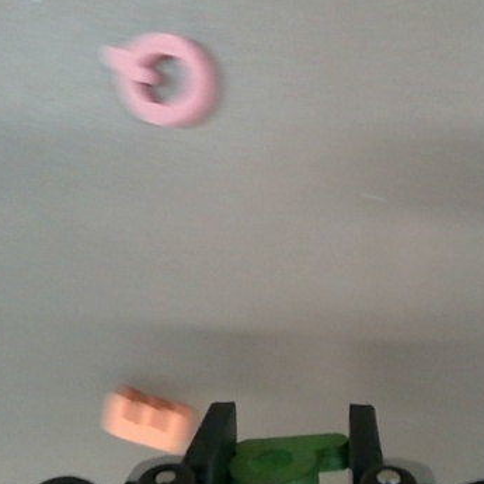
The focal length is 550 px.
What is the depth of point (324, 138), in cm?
20.5
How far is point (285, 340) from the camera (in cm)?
22.6
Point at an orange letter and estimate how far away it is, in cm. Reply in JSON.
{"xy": [150, 418], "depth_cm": 23.2}
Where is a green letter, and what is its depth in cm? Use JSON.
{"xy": [278, 466], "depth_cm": 14.2}
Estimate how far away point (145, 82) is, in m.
0.198
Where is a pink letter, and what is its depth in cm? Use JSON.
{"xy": [164, 80], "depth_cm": 20.4}
